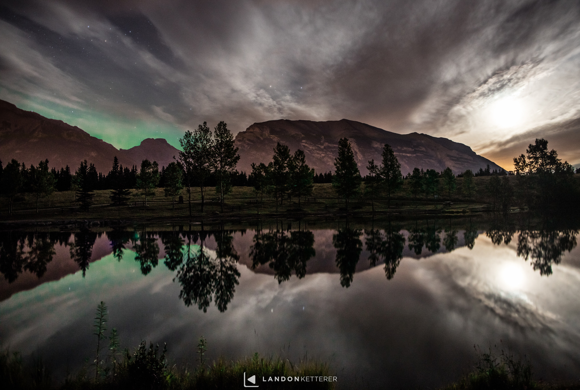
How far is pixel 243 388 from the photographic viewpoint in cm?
500

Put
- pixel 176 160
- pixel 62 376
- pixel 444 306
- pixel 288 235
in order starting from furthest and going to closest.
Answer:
pixel 176 160, pixel 288 235, pixel 444 306, pixel 62 376

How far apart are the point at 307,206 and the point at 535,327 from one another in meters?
67.1

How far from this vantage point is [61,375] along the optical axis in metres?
5.89

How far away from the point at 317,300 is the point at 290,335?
10.5ft

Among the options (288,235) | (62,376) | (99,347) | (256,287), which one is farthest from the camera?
(288,235)

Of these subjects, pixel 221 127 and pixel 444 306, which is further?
pixel 221 127

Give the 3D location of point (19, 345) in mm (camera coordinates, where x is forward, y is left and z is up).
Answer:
(7480, 7964, -4425)

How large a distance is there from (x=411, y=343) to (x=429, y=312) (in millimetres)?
2754

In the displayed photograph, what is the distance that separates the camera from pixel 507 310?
9.78m

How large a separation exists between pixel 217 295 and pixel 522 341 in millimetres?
10953

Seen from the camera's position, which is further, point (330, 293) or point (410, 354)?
point (330, 293)

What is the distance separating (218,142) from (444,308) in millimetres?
53310

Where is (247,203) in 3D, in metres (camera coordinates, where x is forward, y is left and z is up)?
(75.31, 12.45, -2.56)

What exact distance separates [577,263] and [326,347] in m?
19.8

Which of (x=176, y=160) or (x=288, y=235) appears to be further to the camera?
(x=176, y=160)

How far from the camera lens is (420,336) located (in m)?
7.66

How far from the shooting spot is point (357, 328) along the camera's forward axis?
8242mm

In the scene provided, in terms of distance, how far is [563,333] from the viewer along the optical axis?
7.98m

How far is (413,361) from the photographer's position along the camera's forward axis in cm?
644

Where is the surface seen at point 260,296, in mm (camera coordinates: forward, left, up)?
(11523, 1327, -4611)

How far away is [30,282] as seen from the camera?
1403cm

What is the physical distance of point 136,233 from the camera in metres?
35.0
